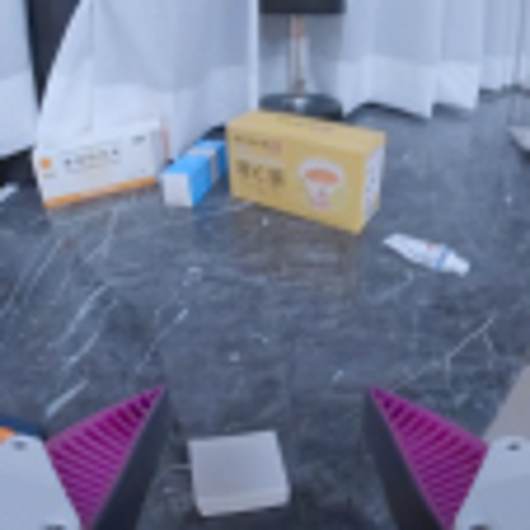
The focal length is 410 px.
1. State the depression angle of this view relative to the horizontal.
38°
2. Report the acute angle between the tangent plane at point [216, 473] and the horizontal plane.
2°
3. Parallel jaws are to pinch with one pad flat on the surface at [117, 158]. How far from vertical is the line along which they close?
83°
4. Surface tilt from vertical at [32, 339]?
90°
